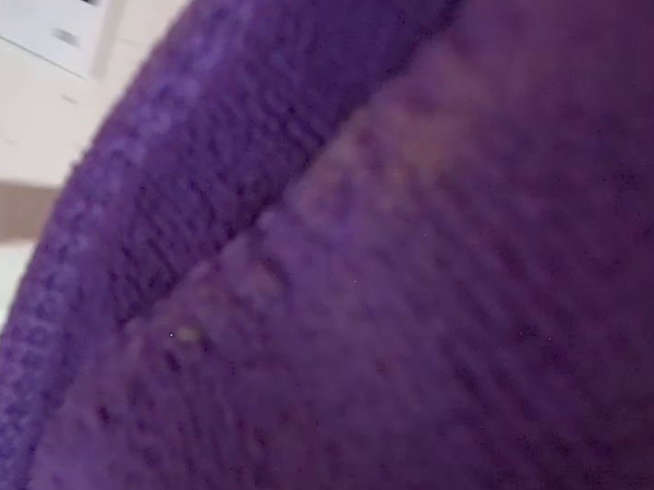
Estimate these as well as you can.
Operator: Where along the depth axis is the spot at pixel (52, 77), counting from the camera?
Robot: 23.8 centimeters
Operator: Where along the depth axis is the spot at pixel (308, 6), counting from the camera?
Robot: 6.0 centimeters
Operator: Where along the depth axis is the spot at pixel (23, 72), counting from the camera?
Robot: 24.1 centimeters
